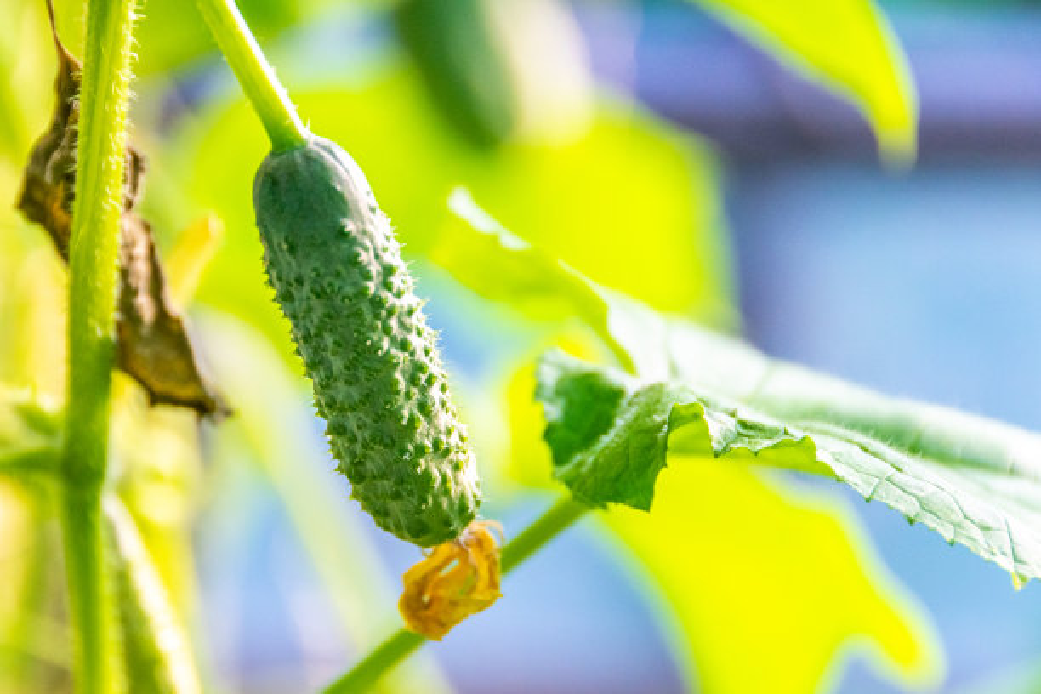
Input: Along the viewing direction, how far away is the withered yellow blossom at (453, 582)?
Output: 37.1 cm
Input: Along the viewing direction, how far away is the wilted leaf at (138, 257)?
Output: 38.9 cm
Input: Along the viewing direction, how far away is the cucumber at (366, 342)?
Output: 34.6 cm
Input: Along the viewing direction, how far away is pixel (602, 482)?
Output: 38.3 cm
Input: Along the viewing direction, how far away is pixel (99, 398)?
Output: 37.4 cm
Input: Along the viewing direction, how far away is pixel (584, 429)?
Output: 41.7 cm
